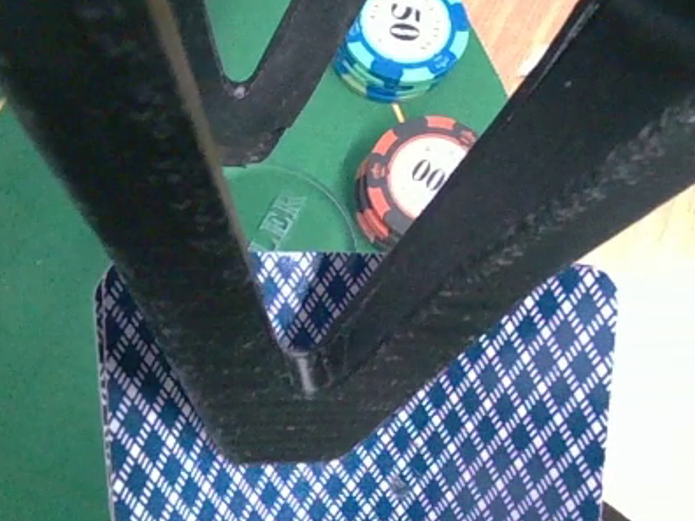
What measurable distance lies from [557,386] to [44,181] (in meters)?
0.183

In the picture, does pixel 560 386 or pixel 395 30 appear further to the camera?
pixel 395 30

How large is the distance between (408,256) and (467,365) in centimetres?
1.7

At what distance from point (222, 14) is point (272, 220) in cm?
7.4

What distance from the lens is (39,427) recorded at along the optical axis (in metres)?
0.194

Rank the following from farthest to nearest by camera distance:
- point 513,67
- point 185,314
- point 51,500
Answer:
point 513,67
point 51,500
point 185,314

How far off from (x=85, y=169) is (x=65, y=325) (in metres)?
0.172

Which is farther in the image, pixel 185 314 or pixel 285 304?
pixel 285 304

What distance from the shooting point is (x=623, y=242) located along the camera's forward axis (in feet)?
0.726

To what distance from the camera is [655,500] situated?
0.662ft

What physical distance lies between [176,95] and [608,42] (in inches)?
1.34

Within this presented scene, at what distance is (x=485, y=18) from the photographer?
0.239m

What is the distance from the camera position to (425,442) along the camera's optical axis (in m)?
0.076

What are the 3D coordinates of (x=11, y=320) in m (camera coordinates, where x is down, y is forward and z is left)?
(0.018, 0.201, 0.098)

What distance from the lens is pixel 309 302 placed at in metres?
0.079

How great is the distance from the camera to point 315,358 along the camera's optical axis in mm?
72

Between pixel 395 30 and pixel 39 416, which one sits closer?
pixel 39 416

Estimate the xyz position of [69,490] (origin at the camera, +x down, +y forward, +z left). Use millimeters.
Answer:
(64, 190, 78)

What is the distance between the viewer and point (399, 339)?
0.065m

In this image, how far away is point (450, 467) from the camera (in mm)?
76

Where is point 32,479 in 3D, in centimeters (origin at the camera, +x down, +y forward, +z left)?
(6.1, 19.0, 8.8)

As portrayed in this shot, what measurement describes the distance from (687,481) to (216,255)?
201 millimetres

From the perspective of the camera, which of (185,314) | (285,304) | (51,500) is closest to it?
(185,314)
